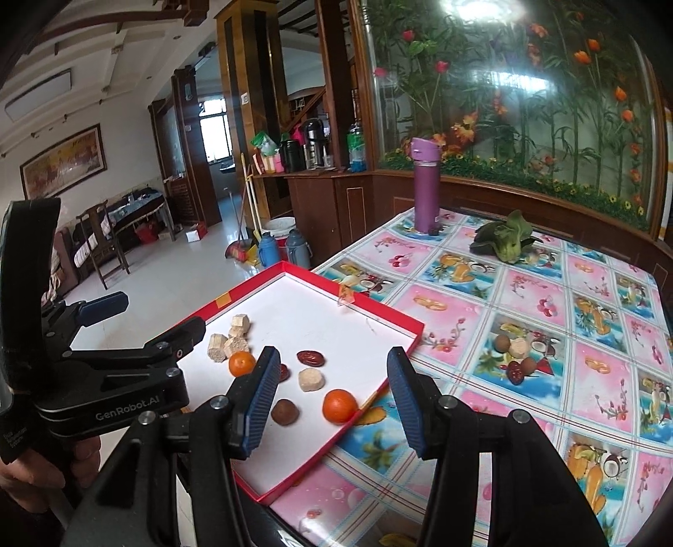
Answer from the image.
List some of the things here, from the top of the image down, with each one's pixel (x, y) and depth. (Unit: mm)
1. purple bottle: [425, 154], 482 mm
2. white bucket: [279, 228], 1967 mm
3. green leafy vegetable: [507, 239], 406 mm
4. blue thermos: [268, 252], 1771 mm
5. blue thermos: [298, 253], 1765 mm
6. red and white tray: [290, 308], 375 mm
7. beige chunk: [242, 320], 322 mm
8. beige chunk: [239, 332], 314 mm
9. brown round nut: [501, 343], 264 mm
10. beige chunk: [233, 345], 285 mm
11. beige chunk: [519, 348], 253 mm
12. brown round nut: [313, 358], 279 mm
13. brown round nut: [528, 365], 225 mm
14. brown round nut: [514, 373], 225 mm
15. beige chunk: [309, 379], 255 mm
16. brown round nut: [284, 412], 221 mm

